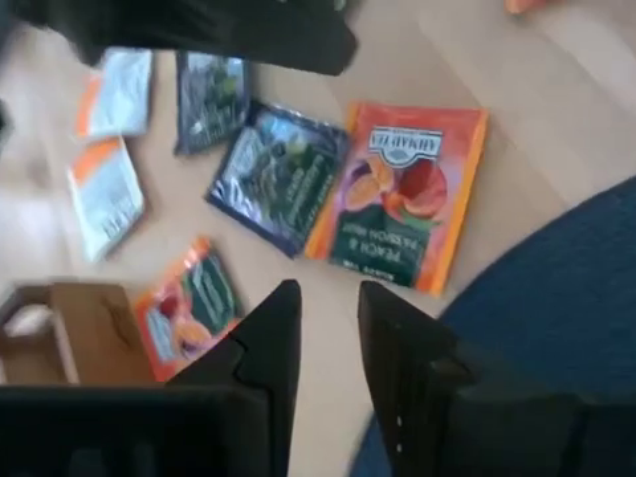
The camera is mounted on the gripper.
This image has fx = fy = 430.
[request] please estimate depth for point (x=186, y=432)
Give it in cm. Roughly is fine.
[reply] roughly 3 cm
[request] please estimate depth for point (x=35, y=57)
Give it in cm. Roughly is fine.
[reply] roughly 39 cm
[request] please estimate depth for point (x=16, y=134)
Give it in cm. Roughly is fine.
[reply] roughly 39 cm
